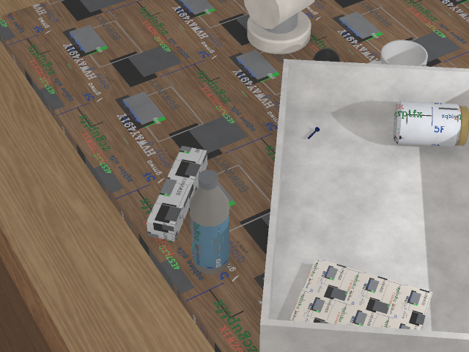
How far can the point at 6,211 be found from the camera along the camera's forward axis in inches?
111.84

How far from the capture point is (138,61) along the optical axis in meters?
1.90

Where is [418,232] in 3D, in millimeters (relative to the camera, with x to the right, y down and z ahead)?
(311, 95, 1567)

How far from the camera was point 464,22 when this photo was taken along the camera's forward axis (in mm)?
1992

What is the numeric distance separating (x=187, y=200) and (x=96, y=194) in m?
1.34

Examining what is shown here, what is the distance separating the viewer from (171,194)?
5.200ft

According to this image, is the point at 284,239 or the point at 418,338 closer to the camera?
the point at 418,338

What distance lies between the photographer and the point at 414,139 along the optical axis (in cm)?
167.8

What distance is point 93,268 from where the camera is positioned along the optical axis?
2.68 meters

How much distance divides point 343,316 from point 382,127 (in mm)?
460

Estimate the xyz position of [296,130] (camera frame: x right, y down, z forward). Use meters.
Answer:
(0.117, -0.087, 1.749)

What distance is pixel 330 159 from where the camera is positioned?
169.3 centimetres

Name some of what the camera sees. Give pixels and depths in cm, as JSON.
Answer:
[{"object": "bottle", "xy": [209, 225], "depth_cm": 142.6}, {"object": "book", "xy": [359, 299], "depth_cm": 145.2}]

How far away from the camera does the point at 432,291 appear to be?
1479mm

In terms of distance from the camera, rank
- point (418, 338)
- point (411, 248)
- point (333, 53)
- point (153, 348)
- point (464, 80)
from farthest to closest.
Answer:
point (153, 348) → point (333, 53) → point (464, 80) → point (411, 248) → point (418, 338)

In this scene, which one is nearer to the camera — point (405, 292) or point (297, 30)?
point (405, 292)

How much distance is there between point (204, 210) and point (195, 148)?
0.28m

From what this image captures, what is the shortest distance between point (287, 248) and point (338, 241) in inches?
3.47
